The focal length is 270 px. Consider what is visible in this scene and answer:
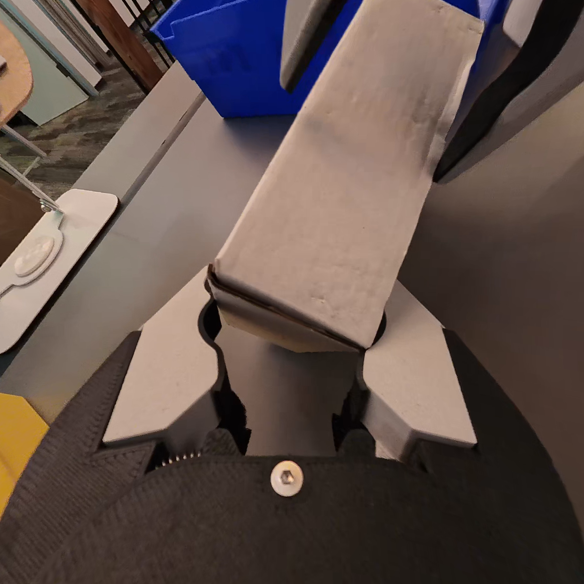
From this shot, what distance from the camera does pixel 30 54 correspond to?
2.849 meters

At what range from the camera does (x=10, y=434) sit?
19.5 centimetres

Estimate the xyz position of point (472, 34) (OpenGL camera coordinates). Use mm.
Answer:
(74, 105, -109)

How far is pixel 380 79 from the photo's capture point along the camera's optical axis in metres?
0.097

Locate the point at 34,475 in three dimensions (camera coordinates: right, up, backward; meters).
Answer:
(-0.051, -0.037, -0.056)

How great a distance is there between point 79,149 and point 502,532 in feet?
11.822

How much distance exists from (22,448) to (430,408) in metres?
0.256

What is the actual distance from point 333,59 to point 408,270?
0.123 metres

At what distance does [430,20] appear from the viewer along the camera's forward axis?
106 mm

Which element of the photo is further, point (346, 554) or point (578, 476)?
point (578, 476)

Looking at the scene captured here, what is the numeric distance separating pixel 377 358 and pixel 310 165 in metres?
0.062

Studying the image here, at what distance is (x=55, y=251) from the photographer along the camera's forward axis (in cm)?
34.8

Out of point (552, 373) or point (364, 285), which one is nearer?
point (364, 285)

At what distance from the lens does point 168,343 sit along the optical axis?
8.6 centimetres

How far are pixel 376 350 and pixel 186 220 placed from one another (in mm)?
264

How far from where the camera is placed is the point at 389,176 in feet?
0.296

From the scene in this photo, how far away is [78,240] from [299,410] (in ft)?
1.162

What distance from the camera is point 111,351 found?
24.6 centimetres

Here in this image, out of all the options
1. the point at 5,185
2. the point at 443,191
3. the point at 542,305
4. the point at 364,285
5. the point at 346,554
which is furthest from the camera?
the point at 5,185

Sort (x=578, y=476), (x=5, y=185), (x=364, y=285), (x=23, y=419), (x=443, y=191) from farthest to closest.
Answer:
(x=5, y=185) → (x=23, y=419) → (x=443, y=191) → (x=578, y=476) → (x=364, y=285)

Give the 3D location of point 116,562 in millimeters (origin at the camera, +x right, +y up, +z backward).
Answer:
(-26, -41, -42)

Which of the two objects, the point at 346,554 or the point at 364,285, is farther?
the point at 364,285

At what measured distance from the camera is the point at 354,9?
0.177m
